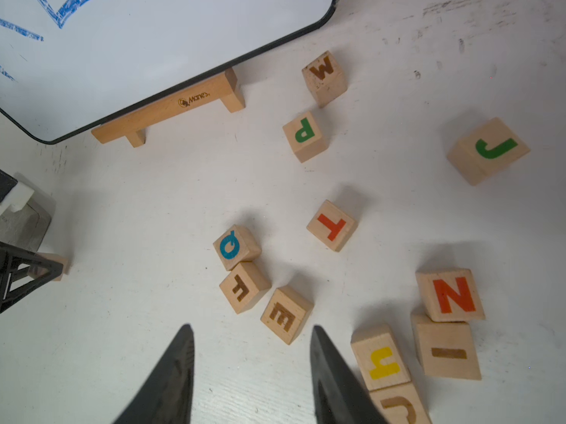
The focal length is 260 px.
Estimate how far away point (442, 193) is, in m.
0.207
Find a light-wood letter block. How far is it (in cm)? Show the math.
Location: (375, 350)
Edge pixels: (358, 365), (398, 349)
Span in pixels = sqrt((398 - 358)^2 + (365 - 349)^2) = 43 px
True span: about 2.9 cm
Distance = focal length * true span / span in pixels = 260 * 2.9 / 43 = 17.5 cm
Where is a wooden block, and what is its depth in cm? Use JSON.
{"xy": [492, 148], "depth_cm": 17.6}
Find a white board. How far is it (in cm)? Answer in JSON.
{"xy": [72, 44], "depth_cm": 25.6}
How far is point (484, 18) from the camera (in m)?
0.222
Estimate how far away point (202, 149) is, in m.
0.318
